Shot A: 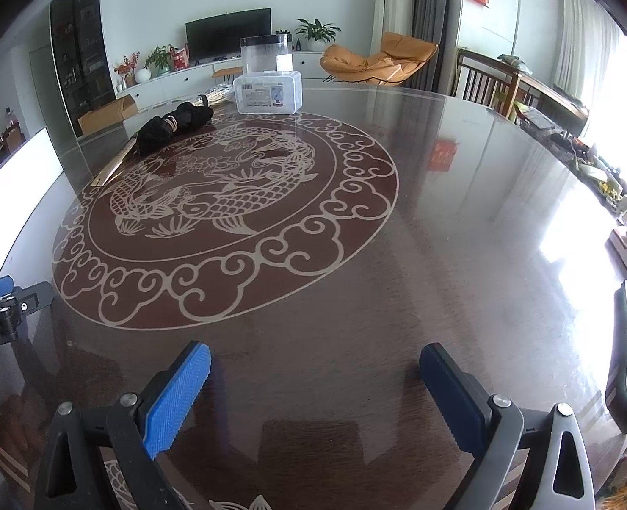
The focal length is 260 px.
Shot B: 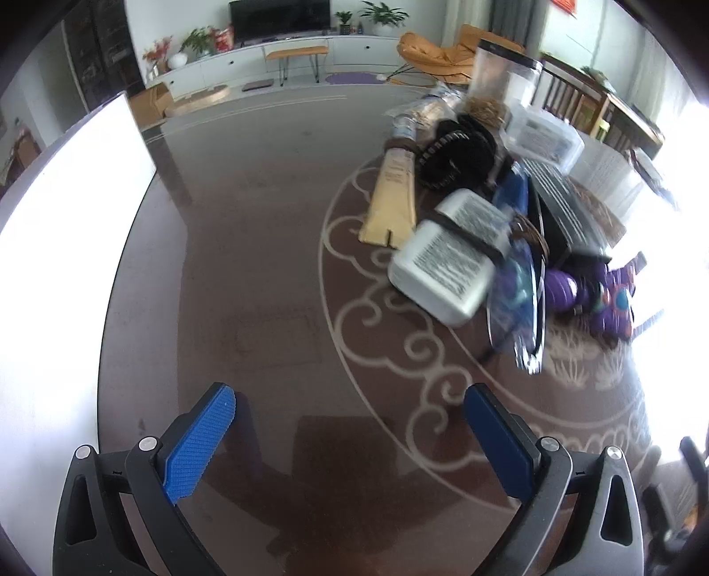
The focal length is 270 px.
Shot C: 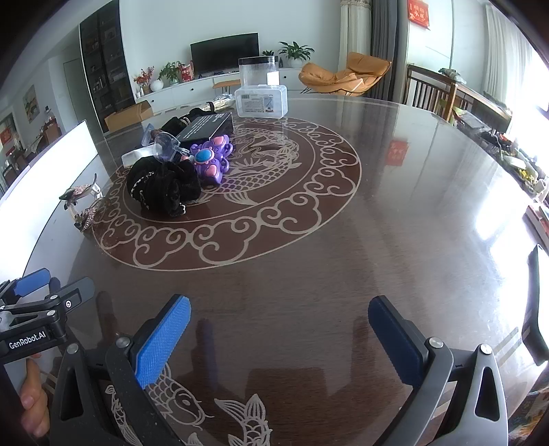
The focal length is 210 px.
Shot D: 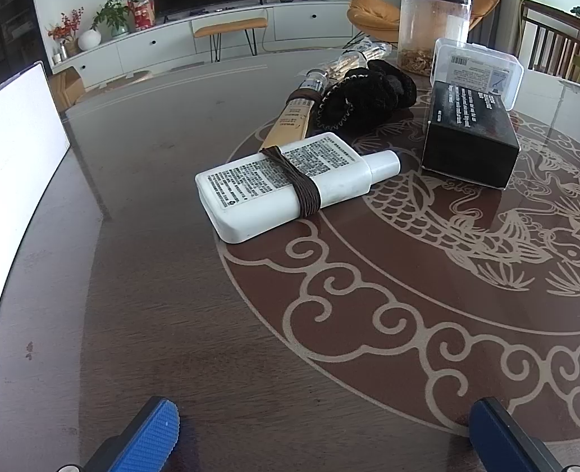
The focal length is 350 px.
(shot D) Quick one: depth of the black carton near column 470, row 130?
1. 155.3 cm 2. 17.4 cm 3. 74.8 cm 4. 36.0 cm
2

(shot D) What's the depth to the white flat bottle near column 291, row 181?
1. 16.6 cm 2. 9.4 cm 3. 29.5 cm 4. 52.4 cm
1

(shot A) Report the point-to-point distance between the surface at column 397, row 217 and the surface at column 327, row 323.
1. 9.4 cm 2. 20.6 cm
1

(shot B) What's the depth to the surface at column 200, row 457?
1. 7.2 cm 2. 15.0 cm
1

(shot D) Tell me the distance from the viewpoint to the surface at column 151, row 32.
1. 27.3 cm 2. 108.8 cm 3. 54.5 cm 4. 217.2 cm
4

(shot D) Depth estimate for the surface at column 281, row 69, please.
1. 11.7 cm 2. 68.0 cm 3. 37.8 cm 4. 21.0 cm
3

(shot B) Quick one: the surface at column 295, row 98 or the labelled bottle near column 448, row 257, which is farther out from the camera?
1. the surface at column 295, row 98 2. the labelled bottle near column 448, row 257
1

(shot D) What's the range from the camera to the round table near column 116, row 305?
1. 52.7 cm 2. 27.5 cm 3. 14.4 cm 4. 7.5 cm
3

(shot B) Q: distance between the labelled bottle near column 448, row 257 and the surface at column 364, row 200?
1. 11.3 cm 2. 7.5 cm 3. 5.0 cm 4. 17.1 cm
2

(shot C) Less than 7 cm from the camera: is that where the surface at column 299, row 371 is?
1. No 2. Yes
1

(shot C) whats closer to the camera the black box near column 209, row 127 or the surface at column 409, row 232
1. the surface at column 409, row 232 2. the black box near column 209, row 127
1

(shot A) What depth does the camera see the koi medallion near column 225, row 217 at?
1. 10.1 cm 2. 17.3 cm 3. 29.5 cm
2

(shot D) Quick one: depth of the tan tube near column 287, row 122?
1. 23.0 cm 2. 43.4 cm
1

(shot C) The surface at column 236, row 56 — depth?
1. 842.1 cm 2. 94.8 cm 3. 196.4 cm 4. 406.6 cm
3

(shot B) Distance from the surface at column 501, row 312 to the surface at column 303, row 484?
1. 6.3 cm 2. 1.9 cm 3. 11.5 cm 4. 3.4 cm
3

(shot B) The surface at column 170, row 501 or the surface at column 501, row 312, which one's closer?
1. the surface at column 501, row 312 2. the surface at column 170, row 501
2

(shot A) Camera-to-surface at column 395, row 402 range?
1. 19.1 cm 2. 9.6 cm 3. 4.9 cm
2

